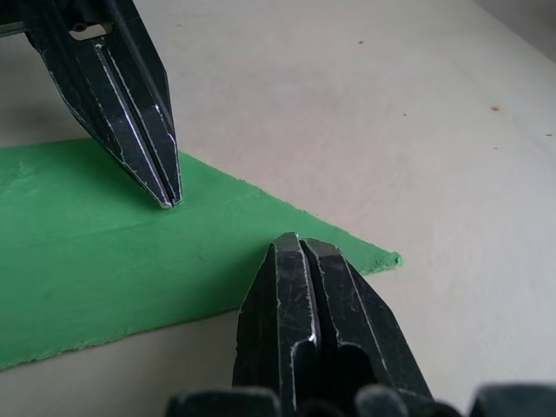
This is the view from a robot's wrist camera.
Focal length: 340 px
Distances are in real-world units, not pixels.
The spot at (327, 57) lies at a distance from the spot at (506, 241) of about twelve centimetres.
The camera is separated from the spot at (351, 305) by six centimetres.
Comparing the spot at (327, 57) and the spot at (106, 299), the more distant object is the spot at (327, 57).
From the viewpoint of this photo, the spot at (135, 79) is ten centimetres away.
